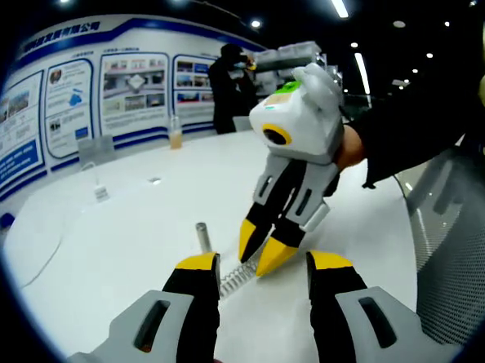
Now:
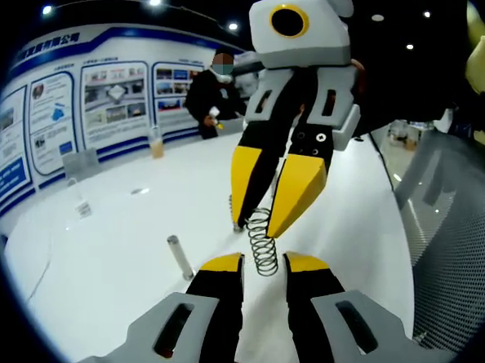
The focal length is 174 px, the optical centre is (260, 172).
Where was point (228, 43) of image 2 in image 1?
[250, 40]
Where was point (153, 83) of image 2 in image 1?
[173, 75]
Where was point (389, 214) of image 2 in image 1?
[398, 219]
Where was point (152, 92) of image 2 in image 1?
[172, 84]
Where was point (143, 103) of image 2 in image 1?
[162, 94]
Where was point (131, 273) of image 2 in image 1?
[148, 257]
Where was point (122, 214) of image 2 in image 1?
[140, 201]
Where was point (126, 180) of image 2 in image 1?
[144, 168]
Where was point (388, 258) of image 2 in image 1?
[395, 260]
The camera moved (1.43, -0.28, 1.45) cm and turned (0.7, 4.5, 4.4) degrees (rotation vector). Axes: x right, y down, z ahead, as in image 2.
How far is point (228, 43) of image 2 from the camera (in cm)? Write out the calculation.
Same point in image 1: (250, 40)
Lens distortion: too large to triangulate
Depth ≈ 268.6 cm
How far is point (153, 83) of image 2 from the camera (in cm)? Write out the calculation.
Same point in image 1: (173, 75)
Lens distortion: too large to triangulate
Depth ≈ 174.0 cm
